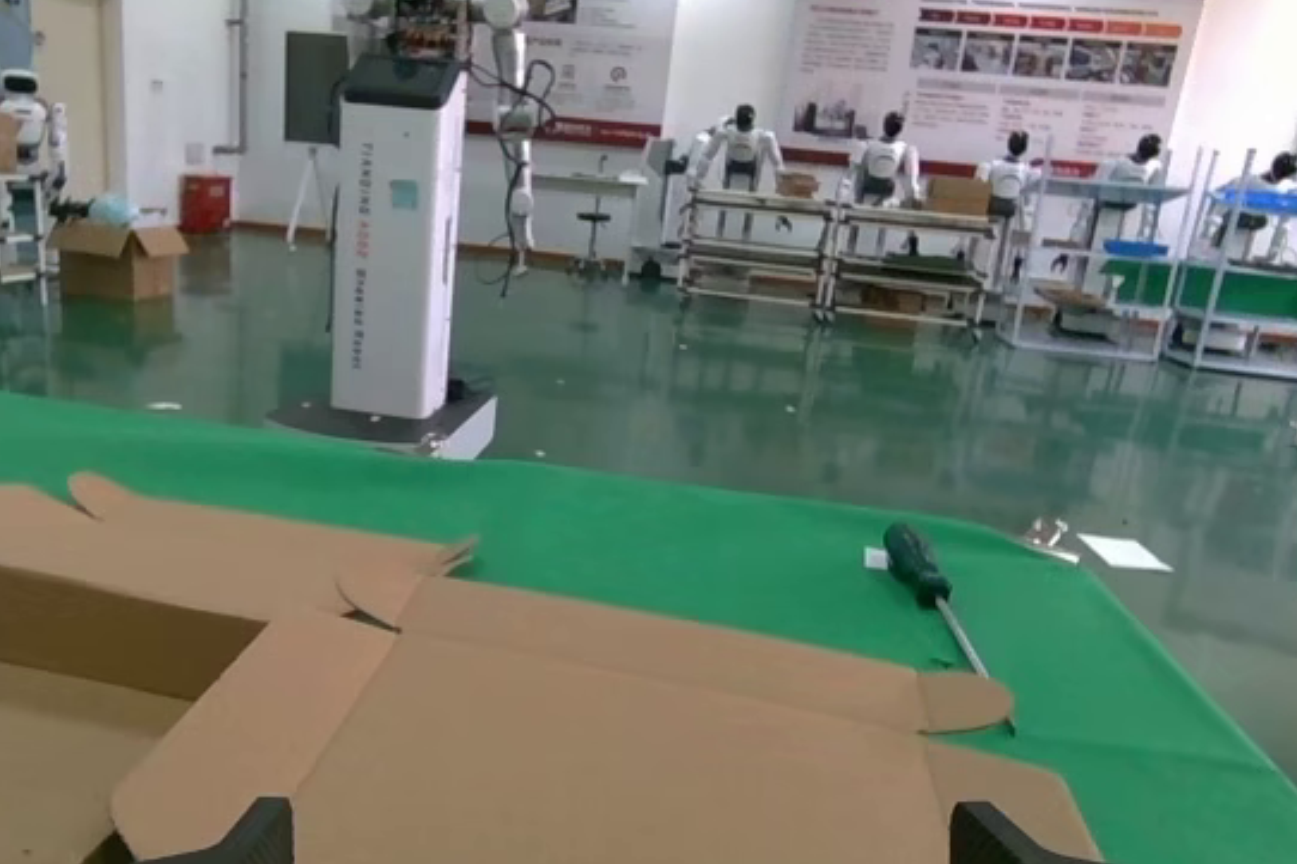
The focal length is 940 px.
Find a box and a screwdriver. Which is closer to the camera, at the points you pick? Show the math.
Box: at (111, 262), depth ≈ 505.8 cm
Screwdriver: at (910, 558), depth ≈ 66.5 cm
Comparison: 66.5 < 505.8
Closer to the camera: screwdriver
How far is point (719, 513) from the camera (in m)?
0.768
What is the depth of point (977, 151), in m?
6.164
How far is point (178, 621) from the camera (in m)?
0.461
